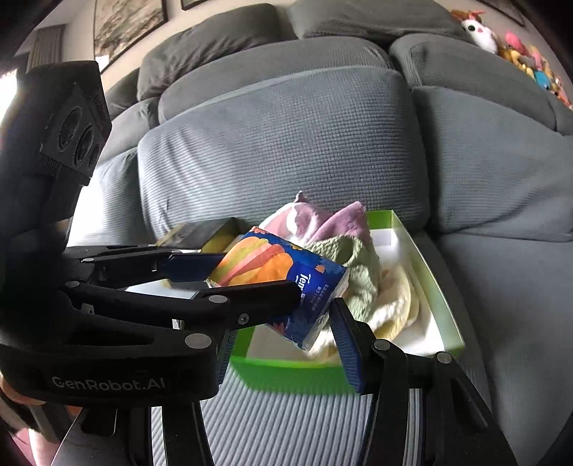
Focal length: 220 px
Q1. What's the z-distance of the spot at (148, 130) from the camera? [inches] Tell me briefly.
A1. The camera is 21.3 in from the spot at (148, 130).

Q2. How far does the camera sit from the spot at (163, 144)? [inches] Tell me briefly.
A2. It's about 16.5 in away.

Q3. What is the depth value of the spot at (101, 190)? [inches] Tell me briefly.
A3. It's 19.4 in away.

